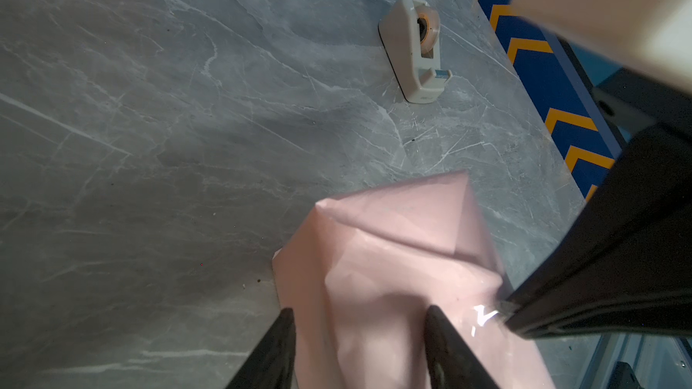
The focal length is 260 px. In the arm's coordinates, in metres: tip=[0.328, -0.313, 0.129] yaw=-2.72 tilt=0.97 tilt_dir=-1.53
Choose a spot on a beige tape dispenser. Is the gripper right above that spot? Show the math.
Beige tape dispenser: pixel (413, 51)
Spot straight below the gripper: (358, 324)
Gap right in the picture ≈ 0.117 m
Gap up in the picture ≈ 0.258 m
Picture right, in the arm's axes = (cos(yaw), sin(yaw)) = (cos(-2.72), sin(-2.72)) = (-0.912, -0.409)
Picture up, in the arm's axes = (-sin(yaw), cos(yaw)) = (0.409, -0.912)
Move = gap right × picture right + gap up × picture up = 0.117 × (-0.912, -0.409) + 0.258 × (0.409, -0.912) = (-0.001, -0.283) m
Goal = tip + move = (0.328, -0.313) + (-0.001, -0.283) = (0.327, -0.596) m
Distance to move = √((-0.001)² + (-0.283)²) = 0.283 m
Lined up (within 0.02 m)? 0.283 ≥ 0.02, so no
